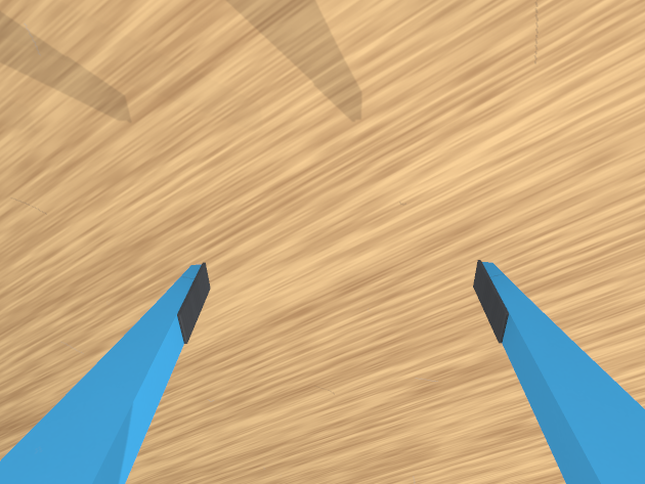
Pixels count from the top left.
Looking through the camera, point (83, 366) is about 0.253 m away.
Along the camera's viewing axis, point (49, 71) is 0.168 m out.
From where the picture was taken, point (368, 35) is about 0.156 m away.
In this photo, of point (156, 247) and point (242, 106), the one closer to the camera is point (242, 106).
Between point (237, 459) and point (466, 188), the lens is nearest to point (466, 188).
